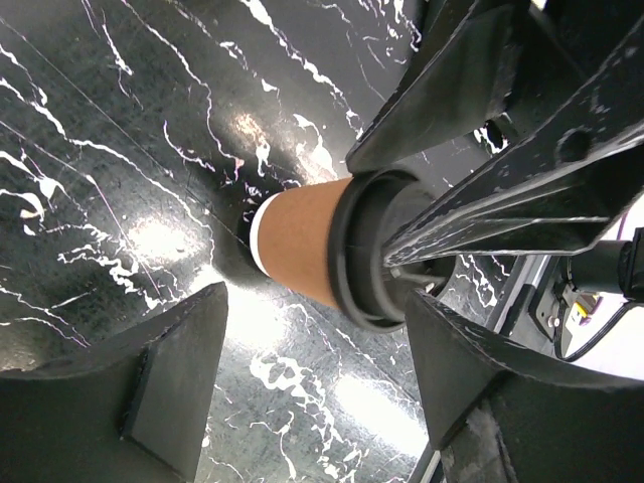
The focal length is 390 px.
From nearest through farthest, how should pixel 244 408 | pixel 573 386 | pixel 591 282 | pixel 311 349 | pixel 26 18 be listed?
1. pixel 573 386
2. pixel 26 18
3. pixel 244 408
4. pixel 311 349
5. pixel 591 282

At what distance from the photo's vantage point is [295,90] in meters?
0.28

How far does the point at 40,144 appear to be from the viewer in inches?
7.88

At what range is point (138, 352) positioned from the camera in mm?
80

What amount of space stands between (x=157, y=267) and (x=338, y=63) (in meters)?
0.20

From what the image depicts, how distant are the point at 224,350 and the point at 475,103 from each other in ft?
0.67

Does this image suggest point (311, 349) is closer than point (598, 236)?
No

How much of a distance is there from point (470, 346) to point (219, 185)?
0.20m

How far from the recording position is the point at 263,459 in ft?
0.89

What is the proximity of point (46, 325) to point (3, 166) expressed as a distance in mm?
83

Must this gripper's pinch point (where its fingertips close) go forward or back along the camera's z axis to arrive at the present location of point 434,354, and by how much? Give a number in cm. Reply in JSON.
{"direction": "back", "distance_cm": 3.5}

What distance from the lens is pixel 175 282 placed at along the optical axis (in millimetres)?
238

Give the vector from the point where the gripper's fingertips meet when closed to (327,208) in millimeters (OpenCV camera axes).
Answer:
(4, -37, 39)

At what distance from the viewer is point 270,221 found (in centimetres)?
23.1

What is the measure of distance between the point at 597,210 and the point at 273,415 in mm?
233

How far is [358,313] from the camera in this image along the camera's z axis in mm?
183

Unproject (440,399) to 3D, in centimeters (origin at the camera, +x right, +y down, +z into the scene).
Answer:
(3.3, 4.3, 10.9)

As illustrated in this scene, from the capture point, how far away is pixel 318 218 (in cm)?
19.2

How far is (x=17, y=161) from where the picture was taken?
195 millimetres

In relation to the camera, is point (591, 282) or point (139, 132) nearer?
point (139, 132)

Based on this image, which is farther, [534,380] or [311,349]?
[311,349]

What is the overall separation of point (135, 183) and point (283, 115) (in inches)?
4.34

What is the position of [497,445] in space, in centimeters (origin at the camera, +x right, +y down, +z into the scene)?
(3.3, 3.8, 7.5)

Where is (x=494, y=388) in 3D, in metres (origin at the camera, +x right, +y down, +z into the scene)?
(0.034, 0.028, 0.076)

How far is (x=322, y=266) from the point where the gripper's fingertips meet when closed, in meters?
0.04

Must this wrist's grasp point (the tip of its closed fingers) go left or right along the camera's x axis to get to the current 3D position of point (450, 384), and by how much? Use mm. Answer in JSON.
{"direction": "right", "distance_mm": 35}

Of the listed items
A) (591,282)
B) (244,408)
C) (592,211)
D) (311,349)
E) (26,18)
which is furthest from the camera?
(591,282)
